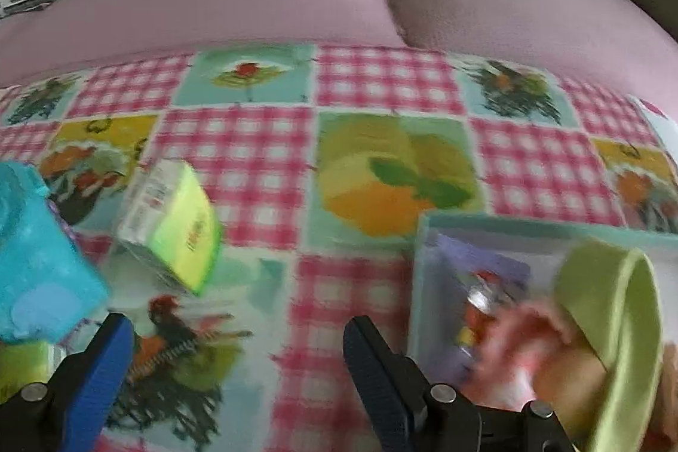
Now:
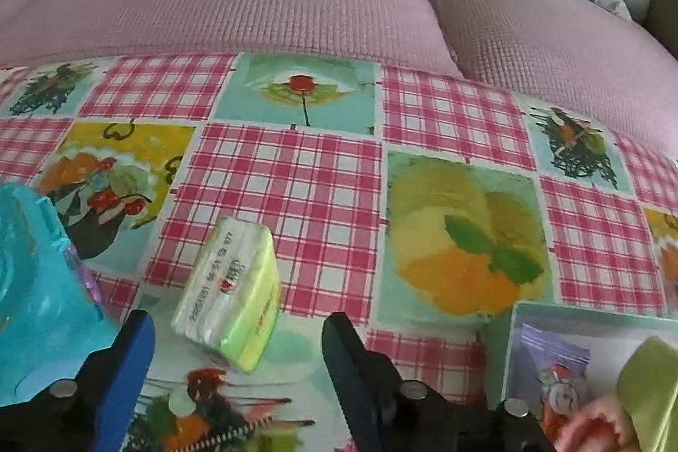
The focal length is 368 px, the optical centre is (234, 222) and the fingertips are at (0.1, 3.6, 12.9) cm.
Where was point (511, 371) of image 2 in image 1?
[427, 274]
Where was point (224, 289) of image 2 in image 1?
[154, 206]
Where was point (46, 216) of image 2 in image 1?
[32, 175]
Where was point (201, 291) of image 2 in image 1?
[137, 209]
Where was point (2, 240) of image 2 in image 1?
[0, 193]
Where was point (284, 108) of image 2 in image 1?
[231, 91]
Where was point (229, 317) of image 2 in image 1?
[157, 225]
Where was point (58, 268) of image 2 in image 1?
[40, 207]
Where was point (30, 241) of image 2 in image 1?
[20, 190]
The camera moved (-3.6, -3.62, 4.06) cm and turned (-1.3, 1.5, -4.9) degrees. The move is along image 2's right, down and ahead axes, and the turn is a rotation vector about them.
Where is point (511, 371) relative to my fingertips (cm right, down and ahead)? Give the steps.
Same point in image 1: (427, 274)
Lens distortion: too large to triangulate
Depth ≈ 11.6 cm
Right of the camera ≈ 12.0 cm
Down from the camera ≈ 6.5 cm
Offset = (right, down, depth) − fingertips = (12.0, 6.5, 11.6) − (0.1, 3.6, 12.9) = (11.9, 2.9, -1.3) cm
If I closed now, would that point be between the fingertips? no
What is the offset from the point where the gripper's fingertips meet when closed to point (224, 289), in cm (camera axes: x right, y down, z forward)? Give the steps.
Same point in image 1: (154, 206)
Lens distortion: small
Corrected for the turn = (154, 206) rotated by (1.3, -1.5, 4.9) degrees = (146, 190)
Disparity in y = 190 − 289 = -99 px
Pixels from centre = 190 − 222 = -32 px
Depth = (focal length × move down − pixels from centre × move ahead) ÷ disparity = (368 × (-3.62) − (-32) × 4.06) ÷ (-99) = (-1332.16 − (-129.92)) ÷ (-99) = -1202.24 ÷ (-99) = 12.1 cm
Right of the camera = (x − centre x) × depth ÷ focal length = (224 − 234) × 12.1 ÷ 368 = -0.3 cm
Down from the camera = (y − centre y) × depth ÷ focal length = (289 − 222) × 12.1 ÷ 368 = 2.2 cm
Offset = (right, down, depth) − fingertips = (-0.3, 2.2, 12.1) − (0.1, 3.6, 12.9) = (-0.4, -1.4, -0.8) cm
If I closed now, would that point be between the fingertips? maybe
